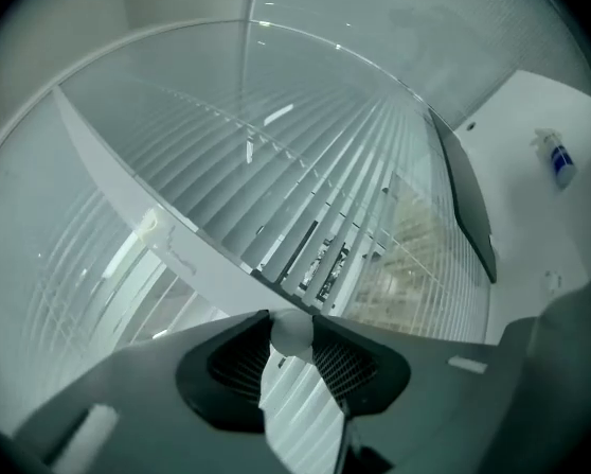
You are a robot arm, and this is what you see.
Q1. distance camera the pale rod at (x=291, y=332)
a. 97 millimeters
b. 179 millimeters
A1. a

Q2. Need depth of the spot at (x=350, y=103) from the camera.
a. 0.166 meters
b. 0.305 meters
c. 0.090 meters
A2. b

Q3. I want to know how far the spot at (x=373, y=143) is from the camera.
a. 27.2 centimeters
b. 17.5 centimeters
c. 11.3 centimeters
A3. a

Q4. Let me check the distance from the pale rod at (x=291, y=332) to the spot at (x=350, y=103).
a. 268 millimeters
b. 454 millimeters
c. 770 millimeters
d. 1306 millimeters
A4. b

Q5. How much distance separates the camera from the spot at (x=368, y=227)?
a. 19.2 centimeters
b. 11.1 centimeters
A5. a

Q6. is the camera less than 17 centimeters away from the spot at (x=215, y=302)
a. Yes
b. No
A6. a

